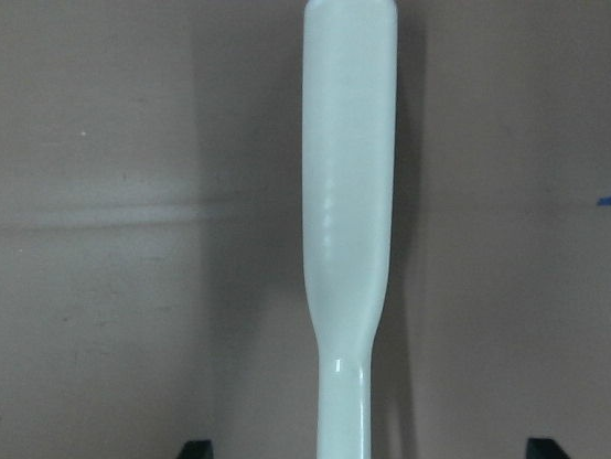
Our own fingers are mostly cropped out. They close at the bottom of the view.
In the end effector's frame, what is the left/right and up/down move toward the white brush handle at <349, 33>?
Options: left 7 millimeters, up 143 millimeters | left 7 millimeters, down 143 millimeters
left 7 millimeters, up 143 millimeters
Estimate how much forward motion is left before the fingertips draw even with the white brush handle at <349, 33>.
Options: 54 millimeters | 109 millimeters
54 millimeters
